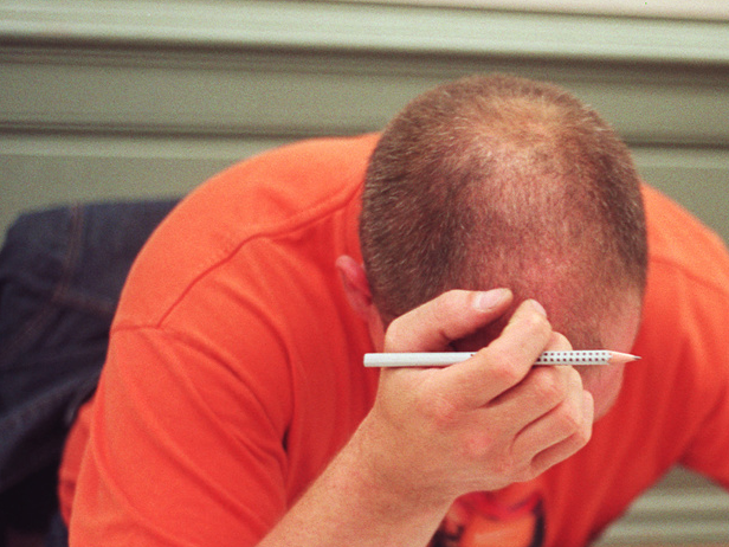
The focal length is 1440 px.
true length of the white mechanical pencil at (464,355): 0.157 m
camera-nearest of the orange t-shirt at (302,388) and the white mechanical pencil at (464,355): the white mechanical pencil
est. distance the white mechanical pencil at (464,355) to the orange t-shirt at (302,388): 0.232 m
